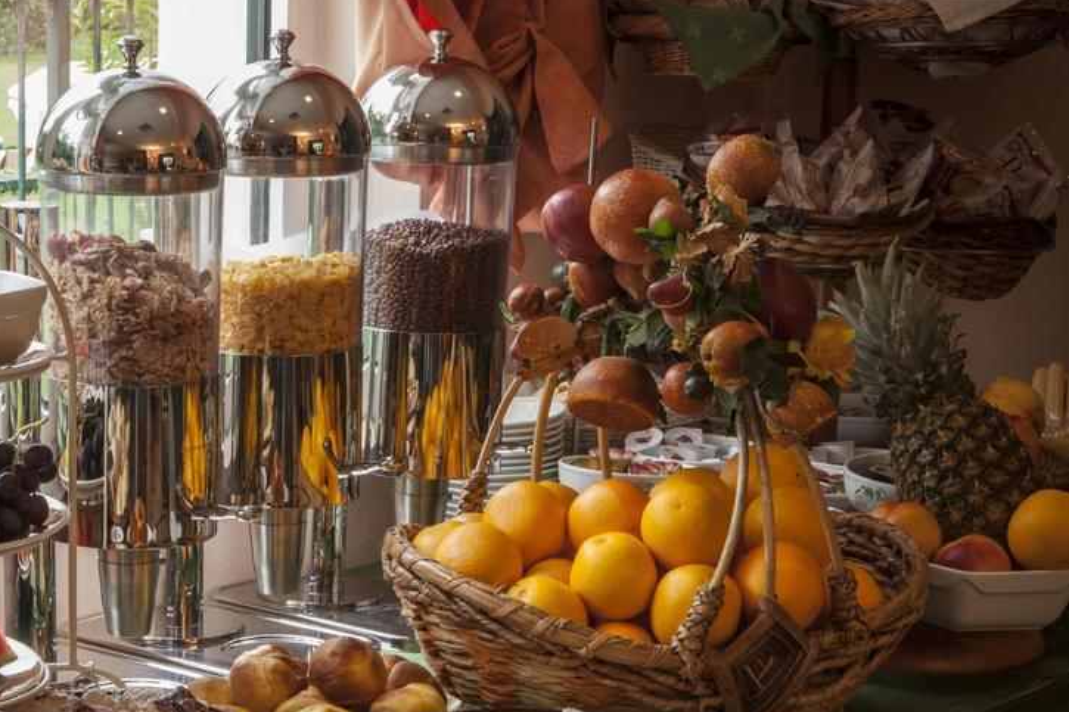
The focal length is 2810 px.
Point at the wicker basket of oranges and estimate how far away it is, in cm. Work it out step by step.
Location: (665, 574)
Opposite edges: (395, 587), (922, 556)
Span in pixels = sqrt((922 - 395)^2 + (587 - 556)^2) = 528 px
True span: about 50.0 cm
Distance = focal length * true span / span in pixels = 2810 * 50.0 / 528 = 266.1 cm
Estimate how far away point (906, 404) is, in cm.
323.9
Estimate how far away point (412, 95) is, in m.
3.161
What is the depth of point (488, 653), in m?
2.635
